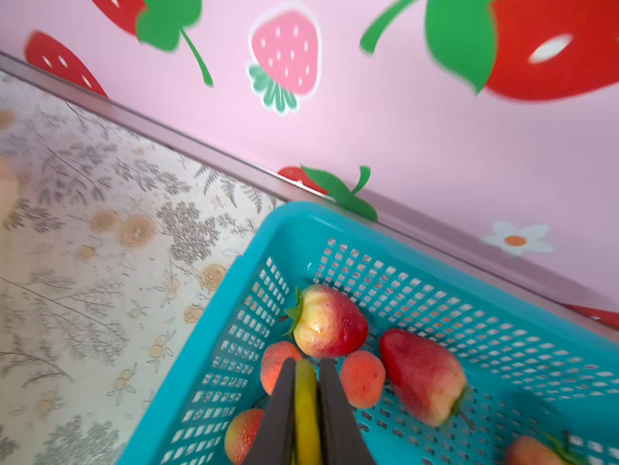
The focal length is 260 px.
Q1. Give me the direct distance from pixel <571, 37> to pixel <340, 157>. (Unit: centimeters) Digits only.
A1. 18.6

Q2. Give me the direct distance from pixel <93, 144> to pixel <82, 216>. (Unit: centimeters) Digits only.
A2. 10.2

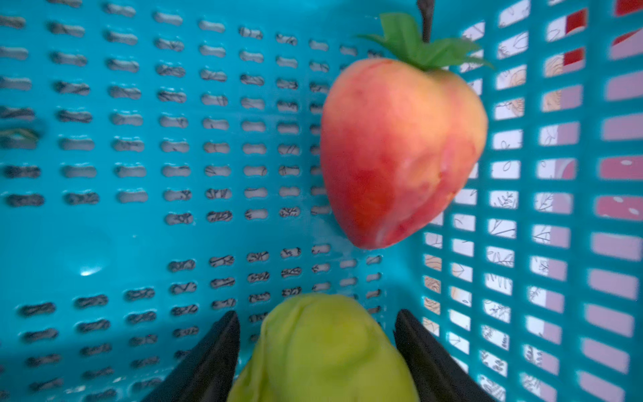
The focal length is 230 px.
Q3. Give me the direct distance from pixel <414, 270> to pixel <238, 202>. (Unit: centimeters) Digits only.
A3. 9.6

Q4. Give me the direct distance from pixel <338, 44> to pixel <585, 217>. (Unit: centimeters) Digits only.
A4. 11.1

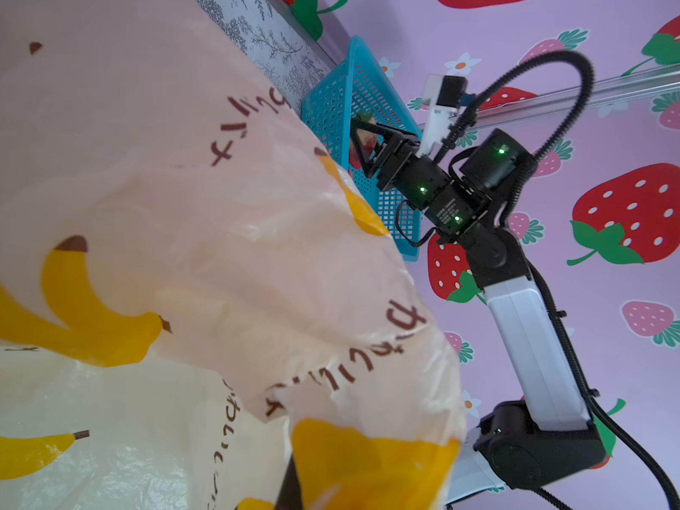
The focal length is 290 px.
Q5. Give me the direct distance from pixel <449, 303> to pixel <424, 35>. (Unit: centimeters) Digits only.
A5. 56.6

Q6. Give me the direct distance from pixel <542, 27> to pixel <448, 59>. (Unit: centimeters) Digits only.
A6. 14.1

